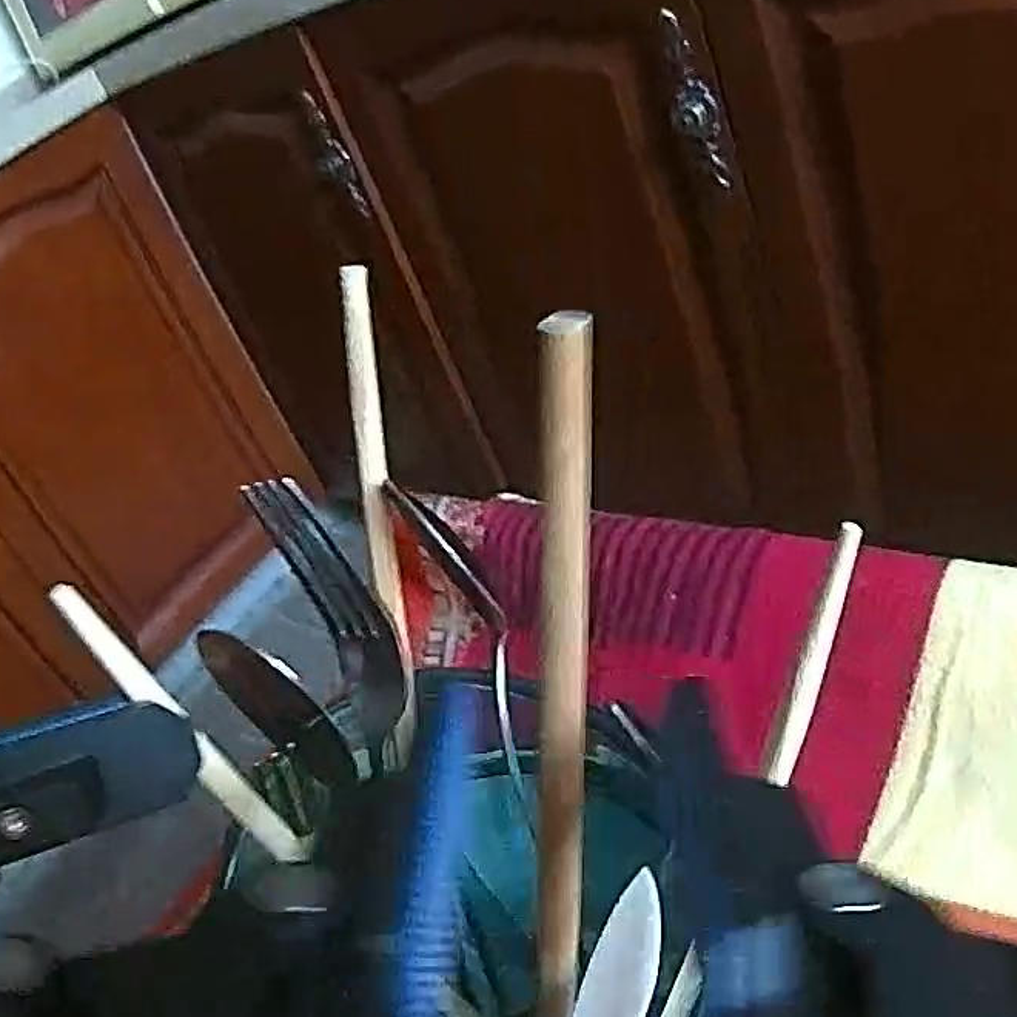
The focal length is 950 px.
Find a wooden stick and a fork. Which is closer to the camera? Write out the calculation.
Wooden stick: at (207, 754), depth ≈ 16.0 cm
Fork: at (361, 627), depth ≈ 20.0 cm
Depths: 16.0 < 20.0
Closer to the camera: wooden stick
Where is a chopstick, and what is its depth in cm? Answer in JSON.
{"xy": [566, 711], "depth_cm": 12.1}
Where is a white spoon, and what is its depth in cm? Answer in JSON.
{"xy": [617, 982], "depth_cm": 14.8}
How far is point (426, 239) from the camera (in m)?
0.925
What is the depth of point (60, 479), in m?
1.075
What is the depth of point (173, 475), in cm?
120.7
